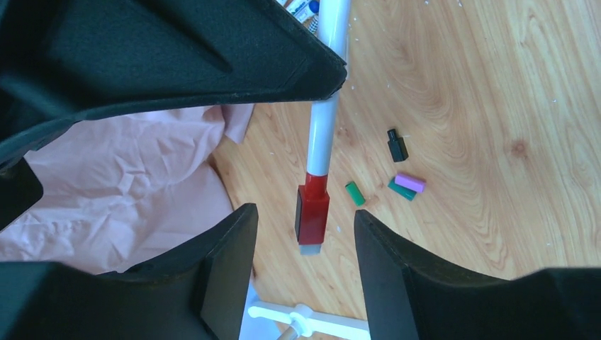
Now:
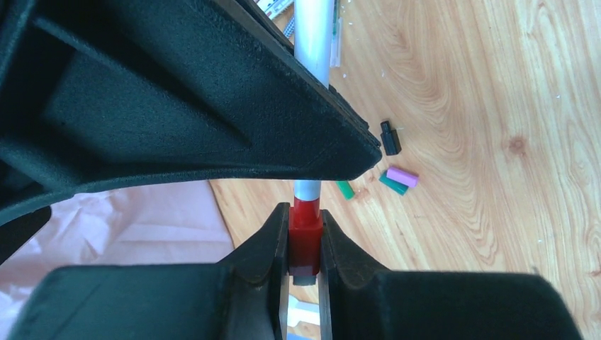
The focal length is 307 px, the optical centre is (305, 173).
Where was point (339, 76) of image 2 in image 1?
[348, 88]
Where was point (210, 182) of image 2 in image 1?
[228, 193]
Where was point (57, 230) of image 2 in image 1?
[88, 234]
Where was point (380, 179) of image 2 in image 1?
[389, 185]
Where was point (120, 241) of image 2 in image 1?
[143, 247]
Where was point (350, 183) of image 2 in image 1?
[360, 190]
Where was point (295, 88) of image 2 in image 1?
moved
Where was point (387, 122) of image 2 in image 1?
[393, 130]
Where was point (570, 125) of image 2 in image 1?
[568, 128]
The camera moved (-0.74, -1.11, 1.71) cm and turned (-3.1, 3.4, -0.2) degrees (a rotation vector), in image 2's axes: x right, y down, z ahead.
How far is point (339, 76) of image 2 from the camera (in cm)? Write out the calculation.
Same point in image 1: (348, 88)
Lens distortion: small
Without the rotation = (348, 88) rotated by (3.1, -3.4, 0.2) degrees = (330, 71)
Shift in x = 330 - 339 = -9 px, too small to triangulate
Depth ≈ 30.5 cm
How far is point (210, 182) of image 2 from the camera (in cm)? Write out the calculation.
Same point in image 1: (228, 193)
Lens distortion: small
Without the rotation = (228, 193) rotated by (3.1, -3.4, 0.2) degrees = (208, 176)
Shift in y = 176 - 182 = -6 px, too small to triangulate
Depth ≈ 55.7 cm
